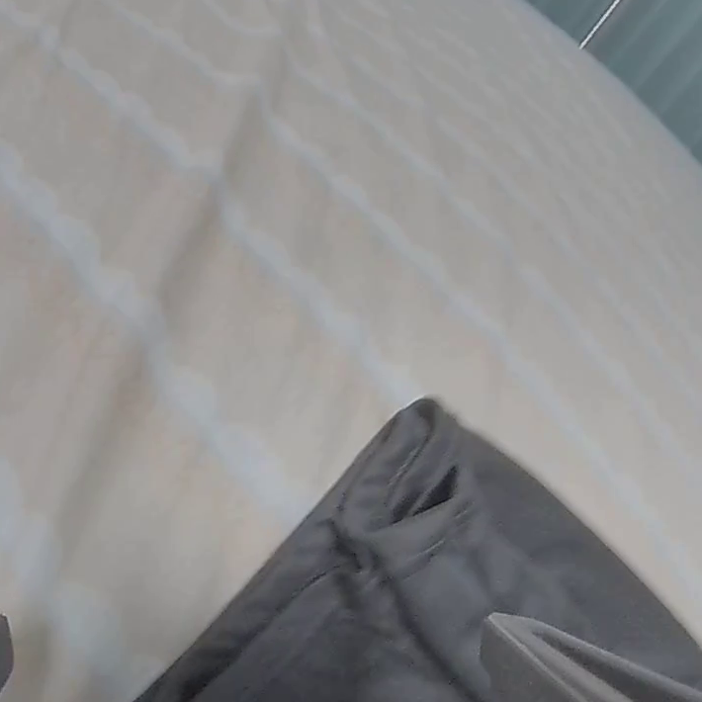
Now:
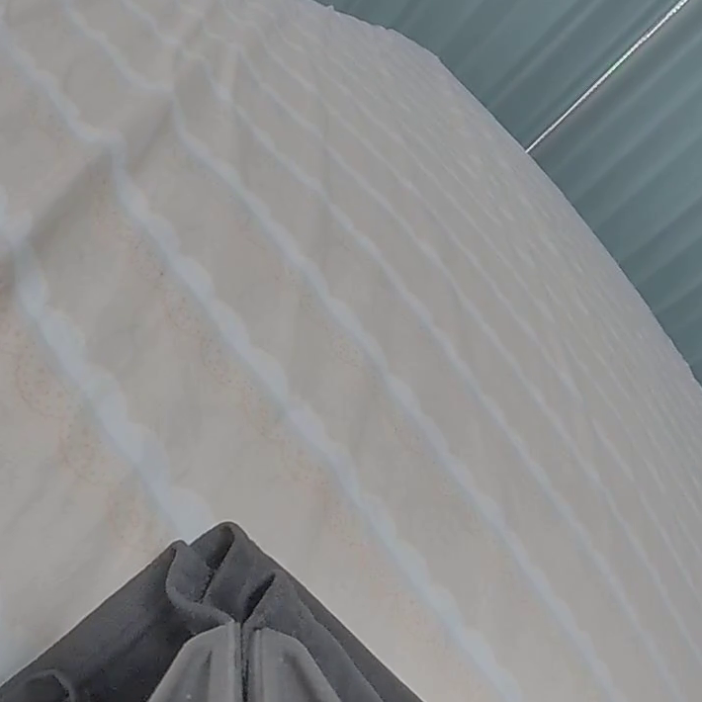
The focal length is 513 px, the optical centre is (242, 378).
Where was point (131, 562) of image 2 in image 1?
[367, 422]
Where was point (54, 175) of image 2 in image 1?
[214, 117]
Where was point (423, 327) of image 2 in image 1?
[536, 220]
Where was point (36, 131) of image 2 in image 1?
[182, 81]
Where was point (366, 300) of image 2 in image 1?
[486, 200]
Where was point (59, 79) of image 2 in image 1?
[180, 34]
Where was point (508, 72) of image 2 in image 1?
out of view
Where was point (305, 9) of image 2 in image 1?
out of view
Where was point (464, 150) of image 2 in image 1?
[529, 55]
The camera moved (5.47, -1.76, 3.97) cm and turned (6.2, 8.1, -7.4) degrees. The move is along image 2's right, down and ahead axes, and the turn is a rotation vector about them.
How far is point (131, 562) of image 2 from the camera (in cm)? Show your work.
In image 1: (367, 422)
Lens distortion: too large to triangulate
Estimated depth ≈ 16.5 cm
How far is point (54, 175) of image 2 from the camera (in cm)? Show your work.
In image 1: (214, 117)
Lens distortion: too large to triangulate
Estimated depth ≈ 23.1 cm
